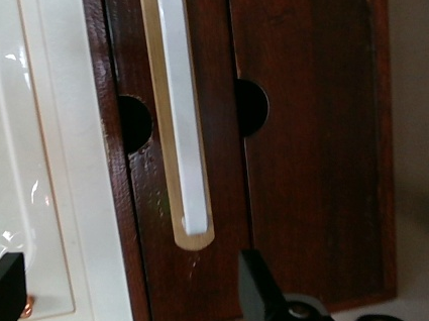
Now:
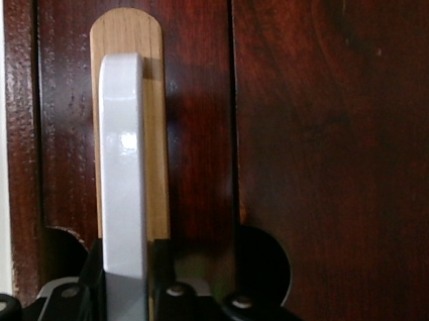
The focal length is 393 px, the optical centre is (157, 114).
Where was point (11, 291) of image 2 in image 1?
[102, 138]
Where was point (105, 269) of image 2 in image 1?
[171, 101]
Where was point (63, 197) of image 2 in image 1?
[128, 75]
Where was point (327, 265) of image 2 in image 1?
[288, 98]
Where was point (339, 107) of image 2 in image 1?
[290, 3]
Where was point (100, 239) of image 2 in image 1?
[159, 93]
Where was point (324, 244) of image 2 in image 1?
[285, 86]
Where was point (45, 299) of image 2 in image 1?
on the gripper
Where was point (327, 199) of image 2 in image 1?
[285, 59]
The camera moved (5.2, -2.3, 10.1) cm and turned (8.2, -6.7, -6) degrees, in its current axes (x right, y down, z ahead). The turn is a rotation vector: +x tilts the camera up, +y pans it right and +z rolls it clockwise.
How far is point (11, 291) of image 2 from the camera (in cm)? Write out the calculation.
Same point in image 1: (102, 138)
Lens distortion: small
Corrected for the turn = (102, 138) rotated by (-8.2, 6.7, 6) degrees = (143, 191)
Disparity in x = 143 − 11 = 132 px
Pixels from centre = 143 − 157 = -14 px
Depth = (focal length × move right − pixels from centre × move ahead) ÷ disparity = (393 × 5.2 − (-14) × 10.1) ÷ 132 = (2043.6 − (-141.4)) ÷ 132 = 2185 ÷ 132 = 16.6 cm
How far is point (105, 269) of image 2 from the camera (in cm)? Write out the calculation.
Same point in image 1: (171, 101)
Lens distortion: small
Corrected for the turn = (171, 101) rotated by (-8.2, 6.7, 6) degrees = (216, 162)
Disparity in x = 216 − 105 = 111 px
Pixels from centre = 216 − 157 = 59 px
Depth = (focal length × move right − pixels from centre × move ahead) ÷ disparity = (393 × 5.2 − 59 × 10.1) ÷ 111 = (2043.6 − 595.9) ÷ 111 = 1447.7 ÷ 111 = 13.0 cm
